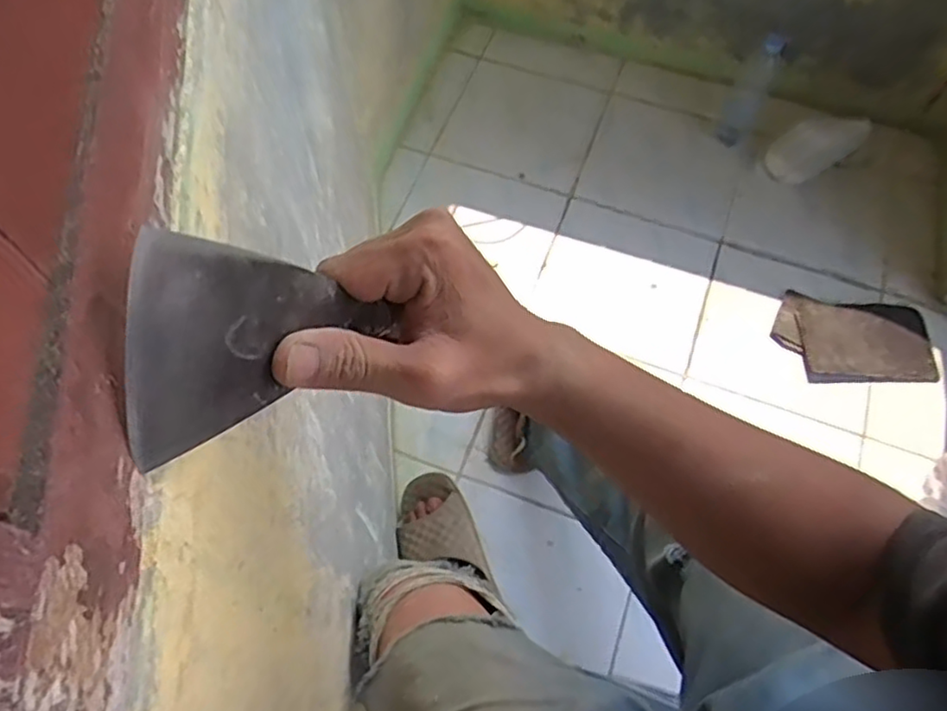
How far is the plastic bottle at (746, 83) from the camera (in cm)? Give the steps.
Endpoints: (775, 33), (725, 145)
True size ≈ 24.0 cm
Apparent size = √((775 - 725)² + (145 - 33)²) = 123 px
Focal length ≈ 670 px
Depth = focal length · true size / apparent size = 670 · 24.0 / 123 = 130.7 cm
